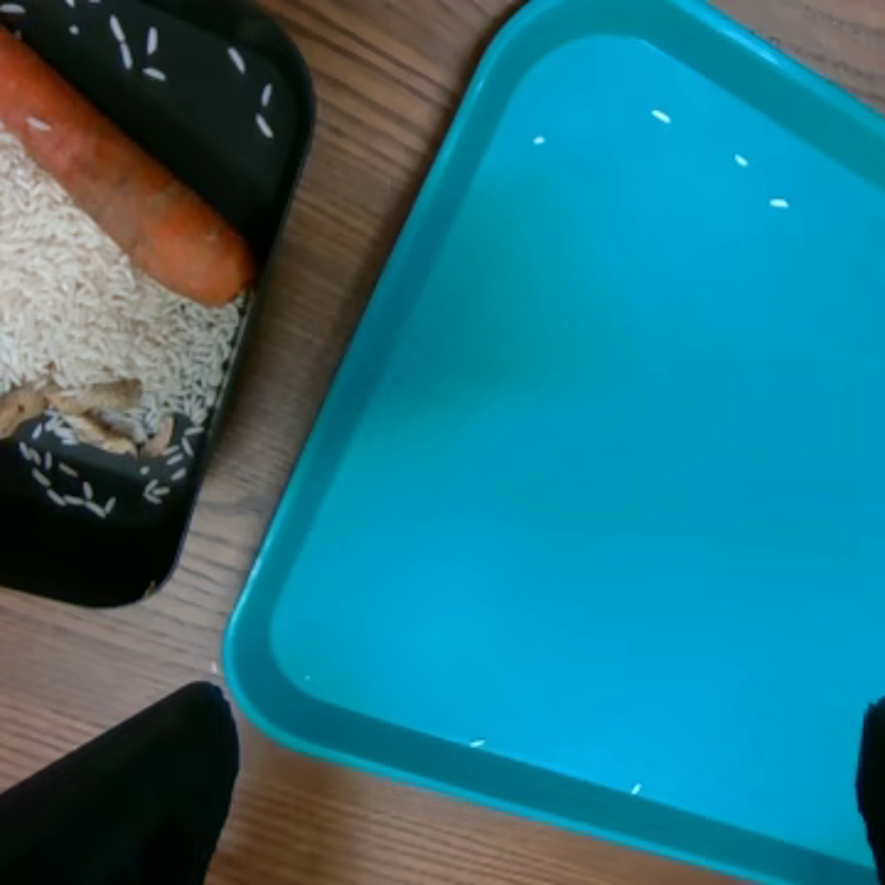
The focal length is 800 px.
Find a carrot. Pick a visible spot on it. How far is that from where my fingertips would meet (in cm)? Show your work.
Where the fingertips would meet: at (542, 728), depth ~ 9.5 cm
Carrot: at (173, 234), depth ~ 22.6 cm
Forward = object depth - fingertip depth = 22.6 - 9.5 = 13.1 cm
Right of the fingertips ~ -10.6 cm
Down from the fingertips ~ -9.4 cm
Distance = sqrt(forward**2 + right**2 + down**2) = sqrt(13.1**2 + (-10.6)**2 + (-9.4)**2) = 19.3 cm
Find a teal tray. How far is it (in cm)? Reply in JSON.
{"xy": [775, 453], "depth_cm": 31.5}
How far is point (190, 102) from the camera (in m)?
0.239
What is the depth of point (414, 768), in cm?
33.4
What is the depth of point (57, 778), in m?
0.068
